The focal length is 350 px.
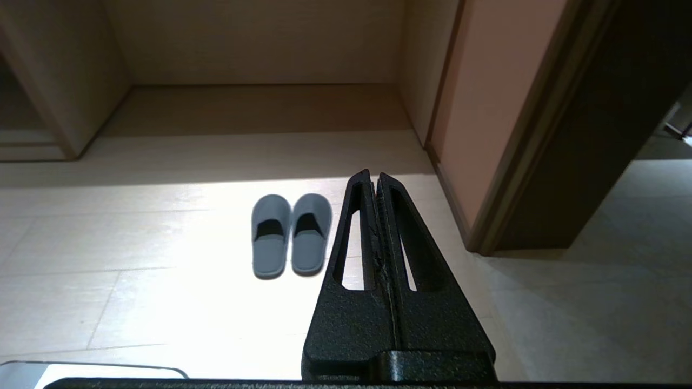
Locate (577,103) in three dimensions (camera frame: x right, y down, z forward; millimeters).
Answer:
(414, -166, 619)

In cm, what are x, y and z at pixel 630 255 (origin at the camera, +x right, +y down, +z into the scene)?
(78.2, 16.4, 94.7)

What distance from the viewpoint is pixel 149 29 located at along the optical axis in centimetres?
136.2

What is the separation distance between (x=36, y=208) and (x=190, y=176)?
0.42 meters

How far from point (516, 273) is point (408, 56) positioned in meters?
0.91

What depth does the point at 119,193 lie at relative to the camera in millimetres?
1036

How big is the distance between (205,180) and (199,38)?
0.68 metres

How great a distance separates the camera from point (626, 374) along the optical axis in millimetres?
717

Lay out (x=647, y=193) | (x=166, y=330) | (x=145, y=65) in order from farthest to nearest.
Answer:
1. (x=145, y=65)
2. (x=647, y=193)
3. (x=166, y=330)

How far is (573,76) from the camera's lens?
22.73 inches

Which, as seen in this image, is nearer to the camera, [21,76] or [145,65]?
[21,76]

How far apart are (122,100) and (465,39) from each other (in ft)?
4.35

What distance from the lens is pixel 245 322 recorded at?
0.77 meters

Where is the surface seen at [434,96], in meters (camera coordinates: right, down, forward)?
(0.281, -0.319, 1.118)

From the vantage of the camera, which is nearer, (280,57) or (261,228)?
(261,228)

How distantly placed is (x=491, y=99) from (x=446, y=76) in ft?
0.93

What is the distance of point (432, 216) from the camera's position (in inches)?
40.14

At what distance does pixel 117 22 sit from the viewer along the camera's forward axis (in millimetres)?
1333

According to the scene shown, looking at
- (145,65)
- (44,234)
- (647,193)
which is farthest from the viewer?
(145,65)

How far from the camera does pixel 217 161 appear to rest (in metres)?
1.16

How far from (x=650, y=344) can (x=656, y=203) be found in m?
0.56

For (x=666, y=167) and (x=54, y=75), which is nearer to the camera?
(x=54, y=75)

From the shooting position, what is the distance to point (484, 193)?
85.5cm
